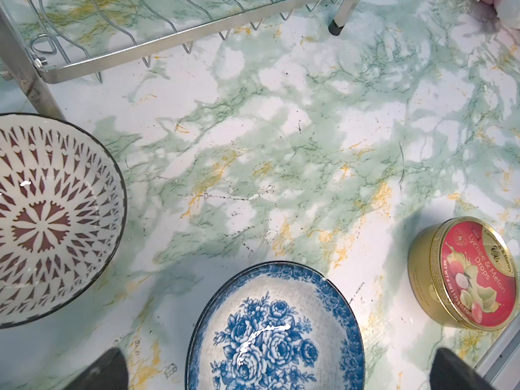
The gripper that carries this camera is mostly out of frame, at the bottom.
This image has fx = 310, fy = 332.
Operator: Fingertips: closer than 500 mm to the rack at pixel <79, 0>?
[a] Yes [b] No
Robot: a
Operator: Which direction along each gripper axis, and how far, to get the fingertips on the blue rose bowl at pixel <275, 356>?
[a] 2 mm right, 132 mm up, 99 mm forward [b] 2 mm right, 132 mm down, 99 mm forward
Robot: b
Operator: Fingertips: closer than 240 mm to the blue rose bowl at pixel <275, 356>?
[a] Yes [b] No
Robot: a
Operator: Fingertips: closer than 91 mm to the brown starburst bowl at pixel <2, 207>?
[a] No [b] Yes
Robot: a
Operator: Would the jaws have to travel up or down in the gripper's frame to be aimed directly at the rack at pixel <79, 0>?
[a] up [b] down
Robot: a
